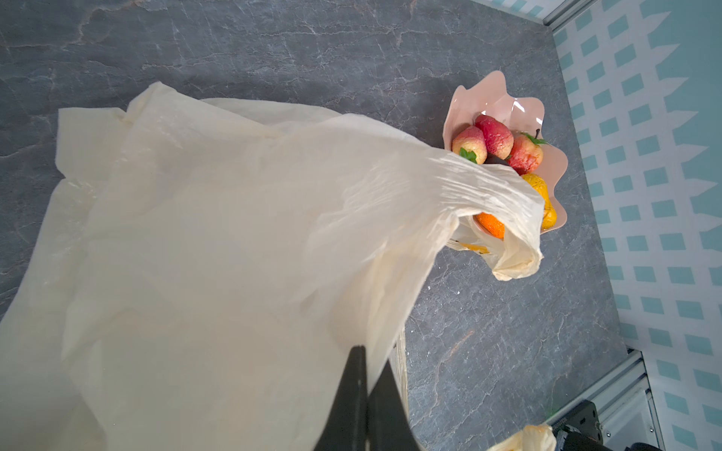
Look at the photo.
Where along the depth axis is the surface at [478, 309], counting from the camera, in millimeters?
387
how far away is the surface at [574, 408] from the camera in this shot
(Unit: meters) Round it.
0.43
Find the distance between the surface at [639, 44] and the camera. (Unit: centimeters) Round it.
51
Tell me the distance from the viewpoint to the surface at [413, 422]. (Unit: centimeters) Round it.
32
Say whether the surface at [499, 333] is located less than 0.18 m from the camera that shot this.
No
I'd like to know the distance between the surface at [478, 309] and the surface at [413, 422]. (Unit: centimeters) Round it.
17
